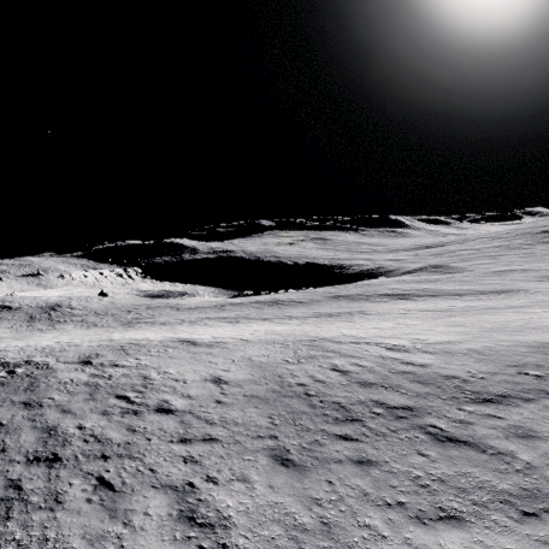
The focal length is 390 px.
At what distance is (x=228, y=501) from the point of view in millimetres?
7423

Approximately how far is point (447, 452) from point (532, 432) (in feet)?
8.07

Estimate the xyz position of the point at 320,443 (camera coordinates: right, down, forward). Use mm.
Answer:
(1161, 4400, 9650)

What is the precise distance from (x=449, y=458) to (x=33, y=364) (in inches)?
737

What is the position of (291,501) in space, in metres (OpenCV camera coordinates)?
(0.34, 4.62, 7.41)

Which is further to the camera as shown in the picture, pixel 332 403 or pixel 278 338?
pixel 278 338

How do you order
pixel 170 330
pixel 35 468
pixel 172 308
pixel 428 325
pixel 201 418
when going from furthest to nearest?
pixel 172 308 > pixel 170 330 > pixel 428 325 > pixel 201 418 > pixel 35 468

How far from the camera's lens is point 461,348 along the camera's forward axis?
59.1ft

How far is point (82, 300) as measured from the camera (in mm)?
70618

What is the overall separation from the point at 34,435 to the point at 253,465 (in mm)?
6872

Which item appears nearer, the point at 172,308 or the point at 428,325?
the point at 428,325

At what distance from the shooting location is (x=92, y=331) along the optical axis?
38.8 m

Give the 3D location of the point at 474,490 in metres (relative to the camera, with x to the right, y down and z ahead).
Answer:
(3.96, 4.36, 7.70)

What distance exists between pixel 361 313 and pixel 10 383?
32.7 m

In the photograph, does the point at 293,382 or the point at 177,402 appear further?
the point at 293,382

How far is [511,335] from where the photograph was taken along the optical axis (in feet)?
67.1

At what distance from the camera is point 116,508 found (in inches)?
283

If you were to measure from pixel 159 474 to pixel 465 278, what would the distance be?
6864 centimetres

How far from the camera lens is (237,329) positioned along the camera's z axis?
32.1 metres

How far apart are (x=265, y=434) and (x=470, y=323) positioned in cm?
2036

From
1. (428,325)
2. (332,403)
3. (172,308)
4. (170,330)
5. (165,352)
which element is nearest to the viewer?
(332,403)

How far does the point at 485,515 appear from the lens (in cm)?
698

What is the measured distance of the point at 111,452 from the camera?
30.8 feet
